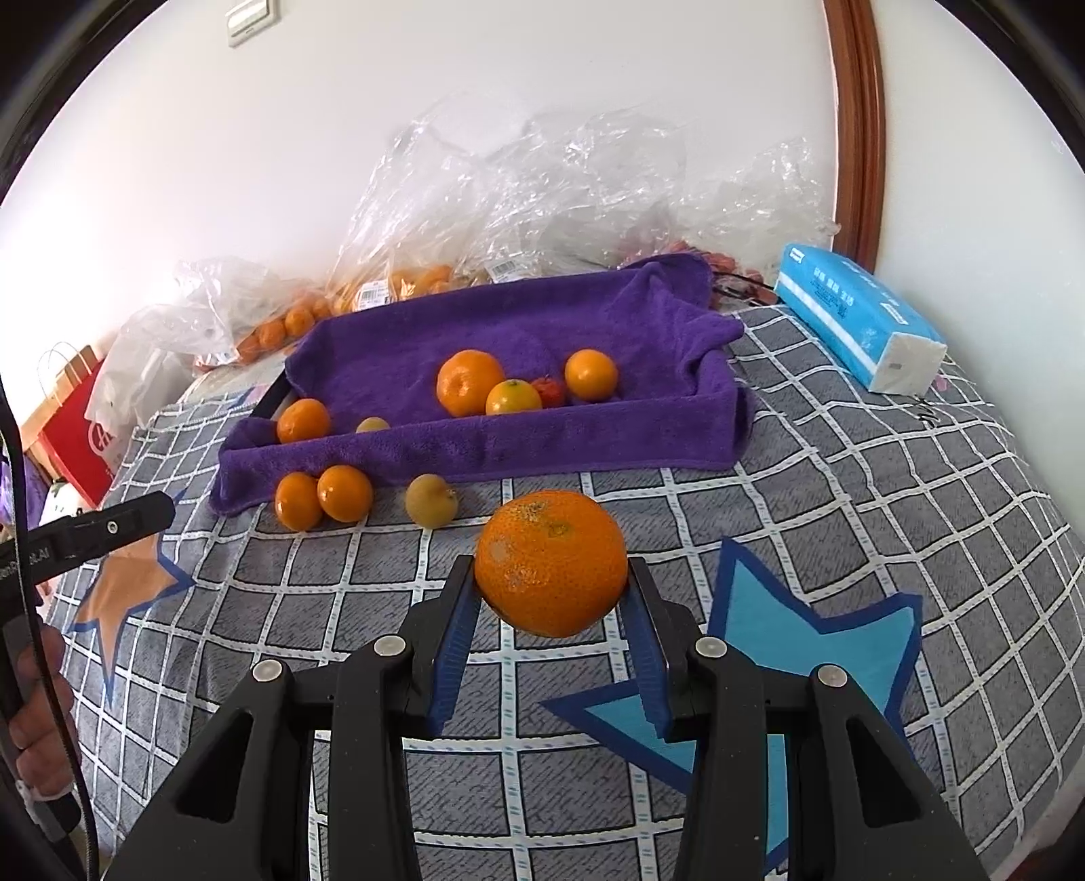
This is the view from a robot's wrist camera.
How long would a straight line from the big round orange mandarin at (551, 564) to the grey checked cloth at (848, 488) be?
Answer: Around 180 mm
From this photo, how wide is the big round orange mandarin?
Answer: Around 40 mm
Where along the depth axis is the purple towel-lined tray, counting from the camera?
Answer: Around 214 mm
